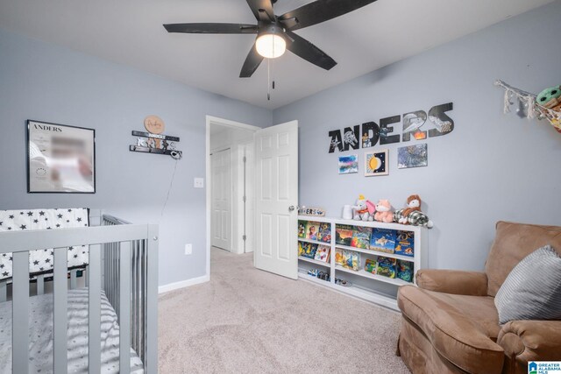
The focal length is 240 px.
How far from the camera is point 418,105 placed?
2.32 m

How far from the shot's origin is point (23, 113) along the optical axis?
2.00 meters

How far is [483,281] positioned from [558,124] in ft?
3.65

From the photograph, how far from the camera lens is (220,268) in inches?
140

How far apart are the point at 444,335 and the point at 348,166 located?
1995 millimetres

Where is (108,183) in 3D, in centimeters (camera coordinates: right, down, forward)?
(-169, -3, 240)

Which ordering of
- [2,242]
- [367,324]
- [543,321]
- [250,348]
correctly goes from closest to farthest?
1. [2,242]
2. [543,321]
3. [250,348]
4. [367,324]

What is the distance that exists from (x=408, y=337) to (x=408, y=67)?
231 centimetres

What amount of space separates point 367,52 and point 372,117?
666 millimetres

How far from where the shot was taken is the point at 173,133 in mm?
2850

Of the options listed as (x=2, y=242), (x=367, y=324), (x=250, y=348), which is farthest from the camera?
(x=367, y=324)

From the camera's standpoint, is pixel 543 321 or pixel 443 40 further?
pixel 443 40

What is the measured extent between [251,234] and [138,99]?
2850 millimetres

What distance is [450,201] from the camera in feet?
6.95

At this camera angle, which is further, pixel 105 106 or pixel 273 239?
pixel 273 239

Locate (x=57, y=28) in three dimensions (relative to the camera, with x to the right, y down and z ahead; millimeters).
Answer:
(-1765, -1255, 1933)

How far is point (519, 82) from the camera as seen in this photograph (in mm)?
1821

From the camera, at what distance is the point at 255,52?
67.4 inches

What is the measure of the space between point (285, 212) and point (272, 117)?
64.8 inches

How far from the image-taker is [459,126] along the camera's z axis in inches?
81.6

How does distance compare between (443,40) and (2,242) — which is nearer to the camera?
(2,242)

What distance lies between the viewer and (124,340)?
2.87ft

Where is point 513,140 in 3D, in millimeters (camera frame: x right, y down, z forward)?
(1750, -349, 1837)
